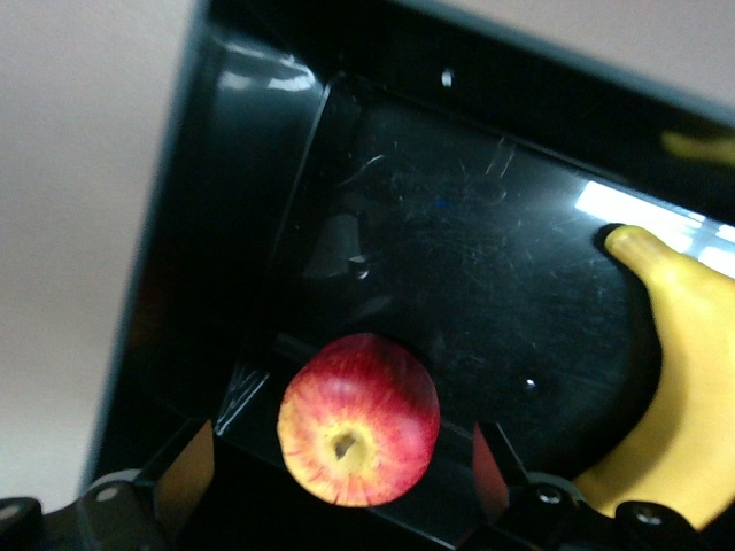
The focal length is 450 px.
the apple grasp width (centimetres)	7.3
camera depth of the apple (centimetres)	16.7
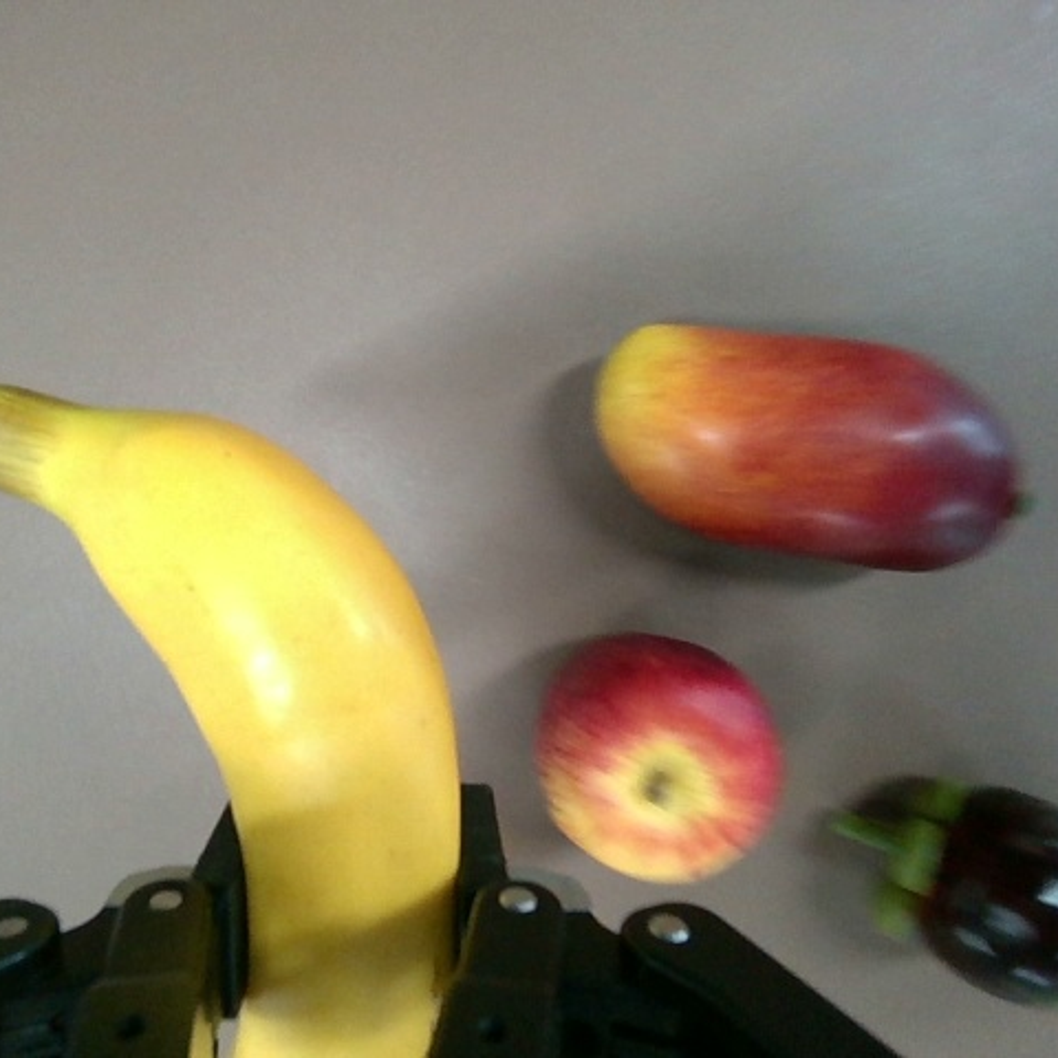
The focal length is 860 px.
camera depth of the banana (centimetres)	12.1
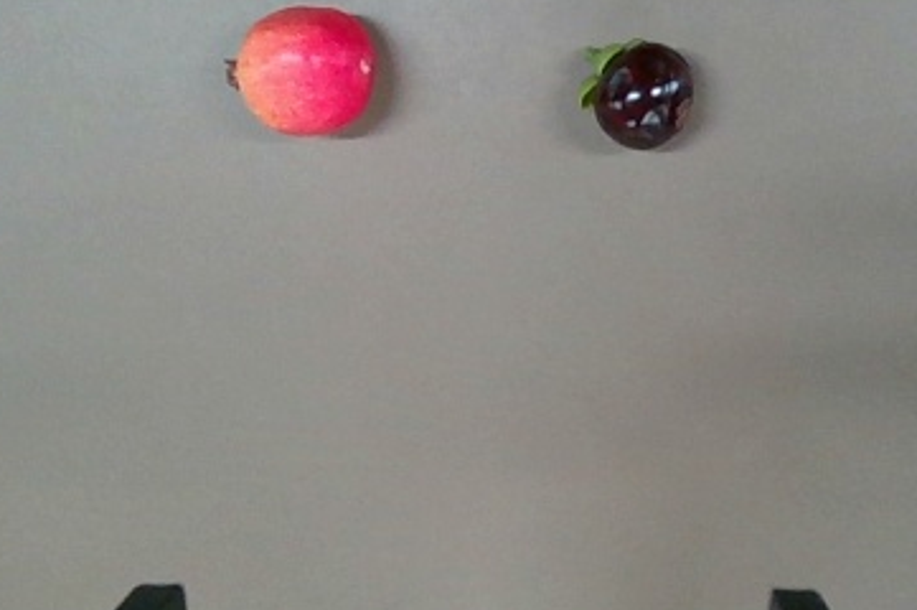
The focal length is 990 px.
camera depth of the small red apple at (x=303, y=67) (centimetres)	54.8
